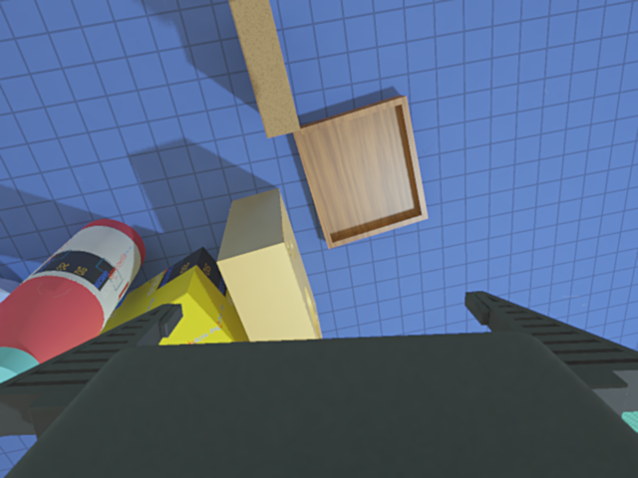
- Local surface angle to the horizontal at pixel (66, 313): 66°
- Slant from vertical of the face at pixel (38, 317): 24°
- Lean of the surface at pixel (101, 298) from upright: 0°
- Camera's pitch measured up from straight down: 25°
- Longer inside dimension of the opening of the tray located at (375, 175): 9.4 centimetres
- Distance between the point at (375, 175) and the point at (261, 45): 15.4 centimetres
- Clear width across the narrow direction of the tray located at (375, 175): 8.0 centimetres
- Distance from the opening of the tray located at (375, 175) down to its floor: 1.1 centimetres
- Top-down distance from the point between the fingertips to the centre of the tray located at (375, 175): 5.9 centimetres
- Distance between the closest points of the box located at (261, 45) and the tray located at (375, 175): 1.1 centimetres
